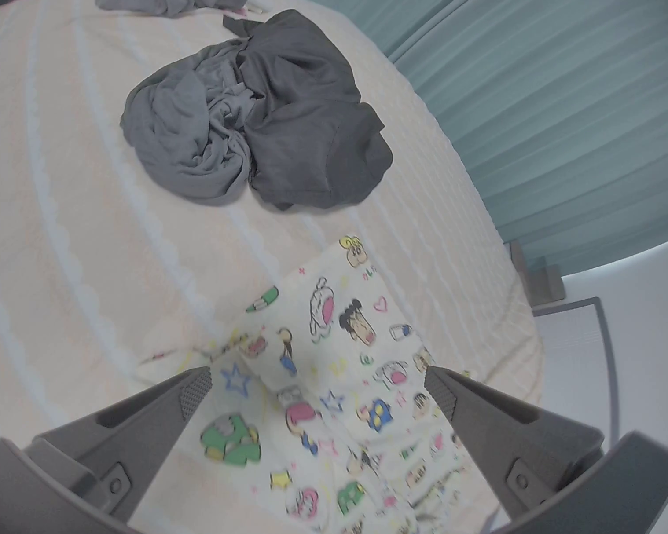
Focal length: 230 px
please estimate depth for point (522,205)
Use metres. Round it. 1.14 m
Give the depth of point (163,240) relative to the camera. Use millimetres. 165 mm
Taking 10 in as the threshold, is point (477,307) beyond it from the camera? yes
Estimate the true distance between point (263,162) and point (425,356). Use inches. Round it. 14 in
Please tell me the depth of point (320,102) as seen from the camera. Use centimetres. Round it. 22 cm
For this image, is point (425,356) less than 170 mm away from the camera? no
